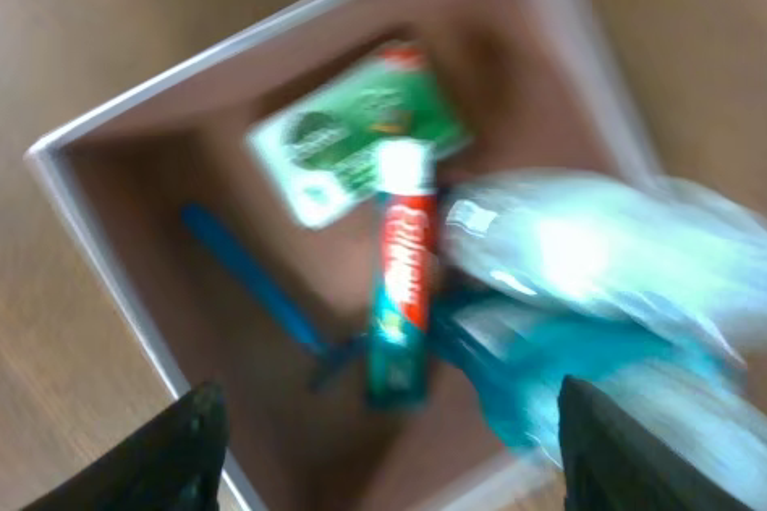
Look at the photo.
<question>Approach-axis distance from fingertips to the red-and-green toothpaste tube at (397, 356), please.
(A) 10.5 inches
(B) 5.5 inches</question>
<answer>B</answer>
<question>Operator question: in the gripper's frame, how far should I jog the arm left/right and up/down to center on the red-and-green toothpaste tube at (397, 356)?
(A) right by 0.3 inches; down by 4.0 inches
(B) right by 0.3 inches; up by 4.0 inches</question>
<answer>A</answer>
